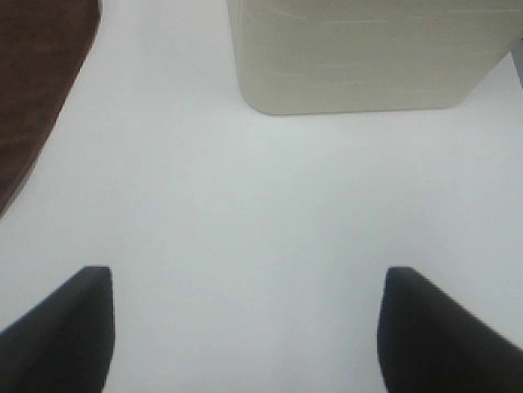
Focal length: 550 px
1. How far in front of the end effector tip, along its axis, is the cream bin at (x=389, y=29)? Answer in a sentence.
Looking down the gripper's axis, the fingertips are behind the cream bin at (x=389, y=29) by 28.2 cm.
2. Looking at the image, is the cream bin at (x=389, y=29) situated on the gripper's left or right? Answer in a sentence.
To center on the cream bin at (x=389, y=29), the arm must translate right.
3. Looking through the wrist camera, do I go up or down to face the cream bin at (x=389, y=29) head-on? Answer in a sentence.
In image space, the end effector points at the cream bin at (x=389, y=29) after moving up.
